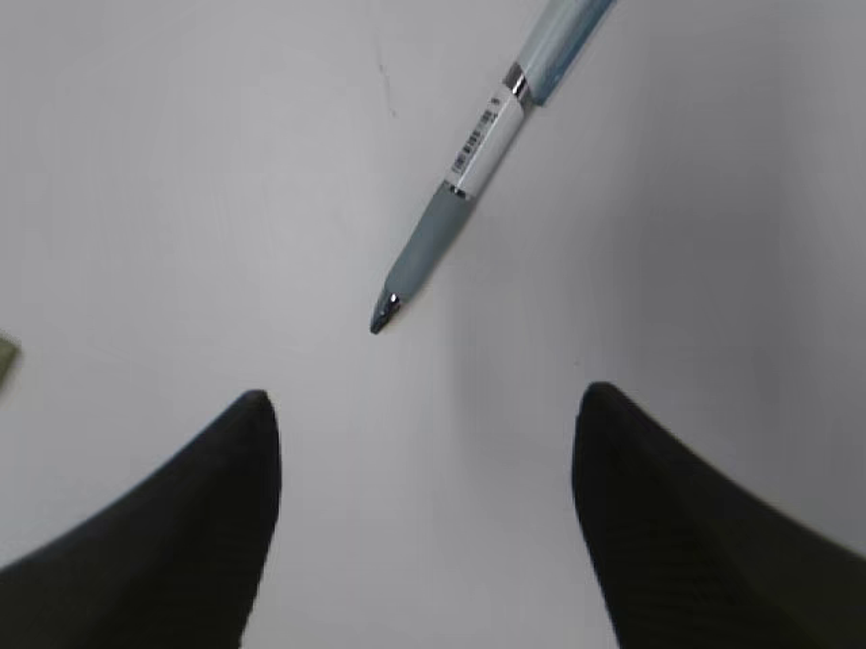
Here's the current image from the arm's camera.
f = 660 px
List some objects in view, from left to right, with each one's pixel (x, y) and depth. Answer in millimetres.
olive green object: [8, 350]; 225 mm
gray pen: [563, 29]; 190 mm

